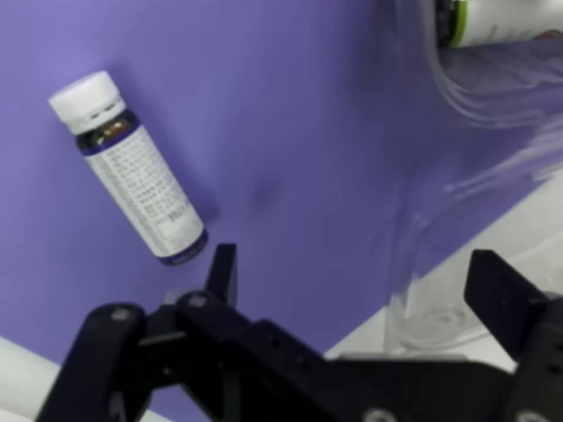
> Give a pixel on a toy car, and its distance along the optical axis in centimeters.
Not in frame
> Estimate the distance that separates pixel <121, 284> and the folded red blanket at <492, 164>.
Folded red blanket not found
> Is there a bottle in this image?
Yes
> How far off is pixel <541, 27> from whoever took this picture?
16.0 centimetres
